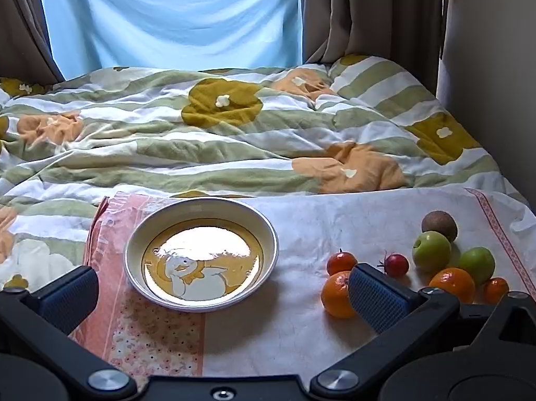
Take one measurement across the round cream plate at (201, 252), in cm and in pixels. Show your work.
Physical span ≈ 19.7 cm
Edge pixels: (124, 254), (277, 254)
Apparent span = 277 − 124 = 153 px
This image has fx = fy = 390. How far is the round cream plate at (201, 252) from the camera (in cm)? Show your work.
Depth = focal length × physical span ÷ apparent span = 390 × 19.7 ÷ 153 = 50.2 cm
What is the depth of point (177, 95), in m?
1.285
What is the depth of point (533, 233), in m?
0.454
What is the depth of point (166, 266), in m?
0.505
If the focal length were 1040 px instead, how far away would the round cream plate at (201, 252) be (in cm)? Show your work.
Depth = focal length × physical span ÷ apparent span = 1040 × 19.7 ÷ 153 = 133.9 cm
